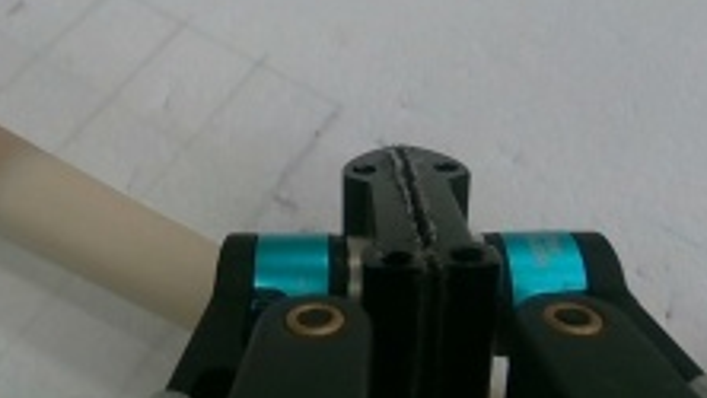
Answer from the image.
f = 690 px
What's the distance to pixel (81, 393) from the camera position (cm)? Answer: Approx. 10.8 centimeters.
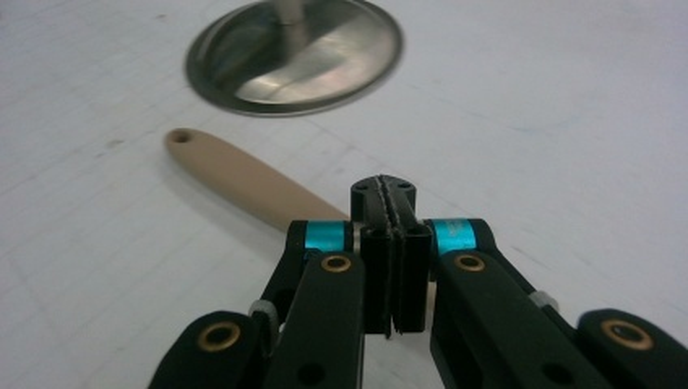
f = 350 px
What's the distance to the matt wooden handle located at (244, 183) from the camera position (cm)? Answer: Approx. 15.6 centimeters.
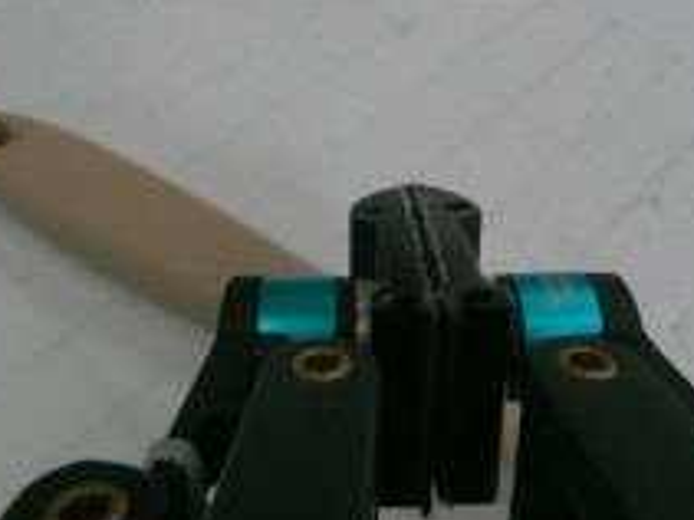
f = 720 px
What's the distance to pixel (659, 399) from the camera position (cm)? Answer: Approx. 6.4 centimeters.
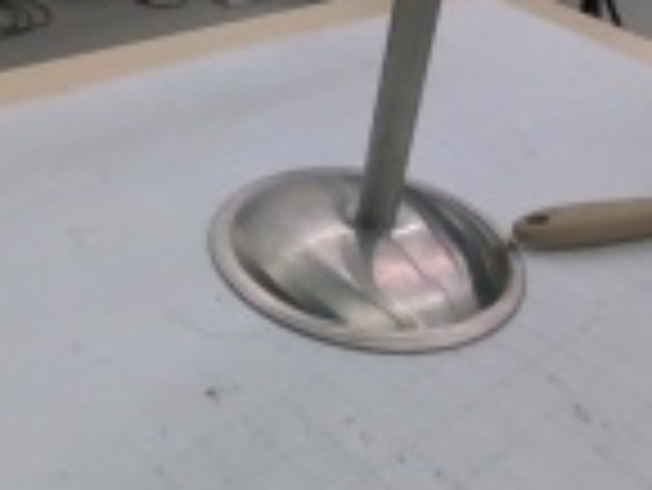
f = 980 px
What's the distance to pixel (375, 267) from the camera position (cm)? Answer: Approx. 44.9 centimeters.
